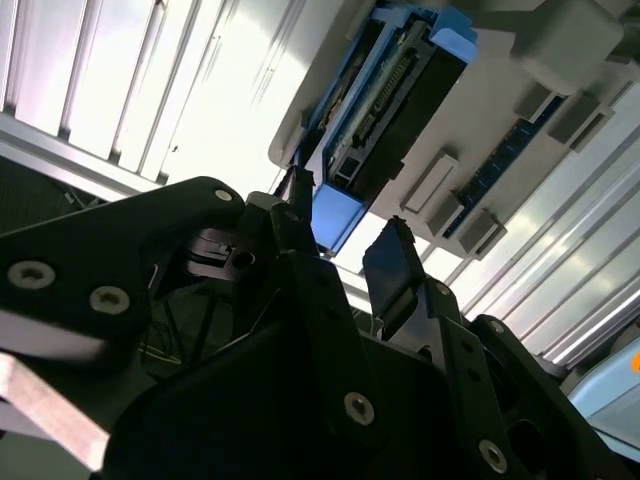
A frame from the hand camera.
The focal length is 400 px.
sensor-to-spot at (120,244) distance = 7.6cm.
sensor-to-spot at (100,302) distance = 6.3cm.
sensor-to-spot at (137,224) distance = 8.2cm.
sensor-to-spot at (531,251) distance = 37.4cm.
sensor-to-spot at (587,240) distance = 36.8cm.
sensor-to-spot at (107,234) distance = 7.6cm.
